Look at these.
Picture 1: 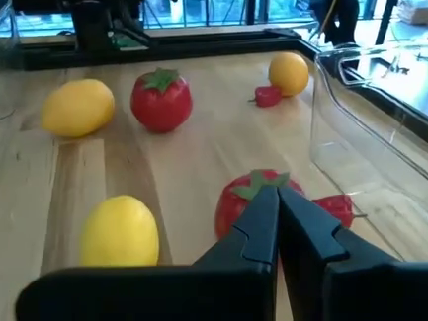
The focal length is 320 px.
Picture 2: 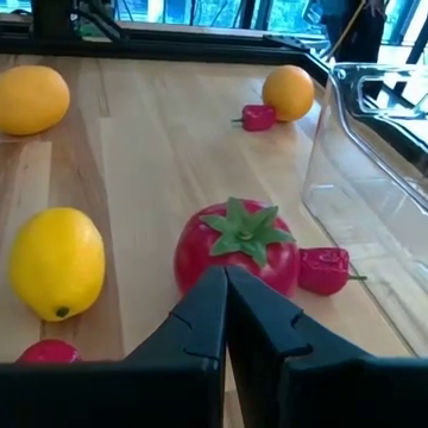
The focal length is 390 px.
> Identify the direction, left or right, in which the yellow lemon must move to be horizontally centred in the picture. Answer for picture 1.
right
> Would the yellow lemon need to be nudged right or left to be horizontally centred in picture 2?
right
